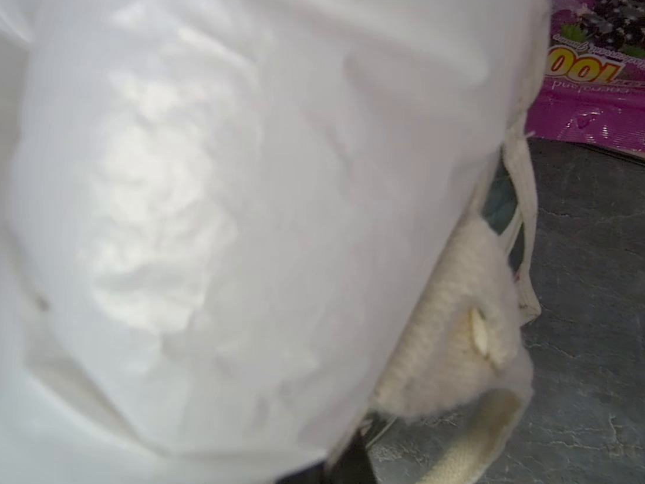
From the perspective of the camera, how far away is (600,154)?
31.9cm

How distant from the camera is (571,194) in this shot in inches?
12.48

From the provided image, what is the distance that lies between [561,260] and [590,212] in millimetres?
44

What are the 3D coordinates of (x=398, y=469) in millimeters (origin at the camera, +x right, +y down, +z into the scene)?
(54, 148, 296)

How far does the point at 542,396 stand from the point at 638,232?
136 millimetres

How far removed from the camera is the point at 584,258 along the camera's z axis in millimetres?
301

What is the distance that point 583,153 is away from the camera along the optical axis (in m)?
0.324

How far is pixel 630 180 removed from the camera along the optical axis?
0.307 metres

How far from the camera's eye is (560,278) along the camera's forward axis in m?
0.301

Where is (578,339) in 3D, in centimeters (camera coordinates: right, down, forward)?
(18.1, 6.3, 28.6)

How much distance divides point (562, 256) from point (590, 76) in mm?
125

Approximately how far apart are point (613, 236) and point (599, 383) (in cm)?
10.1

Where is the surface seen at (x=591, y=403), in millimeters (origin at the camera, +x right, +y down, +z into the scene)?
(179, 99, 274)

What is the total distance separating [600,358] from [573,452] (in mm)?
61

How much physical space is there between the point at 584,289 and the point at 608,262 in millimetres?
27

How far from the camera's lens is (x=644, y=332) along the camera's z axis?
0.276 m

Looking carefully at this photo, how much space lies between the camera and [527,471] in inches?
10.77

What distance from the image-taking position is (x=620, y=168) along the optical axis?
0.312 meters
